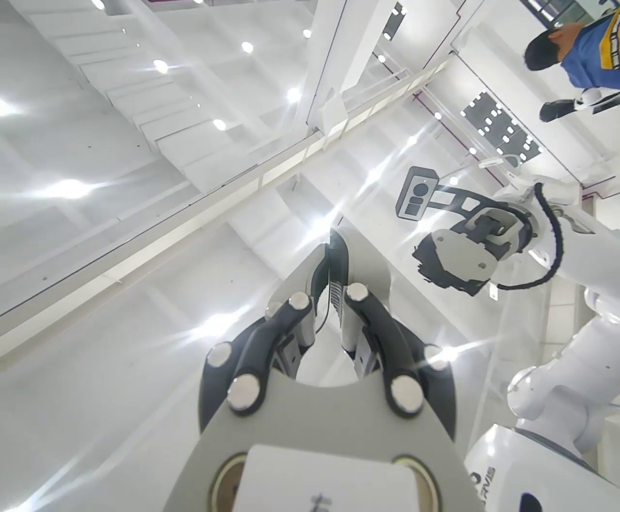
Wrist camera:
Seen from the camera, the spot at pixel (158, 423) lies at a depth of 223.1 cm.
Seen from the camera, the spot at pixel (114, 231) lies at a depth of 242.3 cm.
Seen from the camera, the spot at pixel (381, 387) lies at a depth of 6.3 cm.
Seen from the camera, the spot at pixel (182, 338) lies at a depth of 261.6 cm.
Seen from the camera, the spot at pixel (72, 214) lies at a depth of 239.1 cm.
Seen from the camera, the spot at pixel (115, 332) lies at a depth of 242.2 cm.
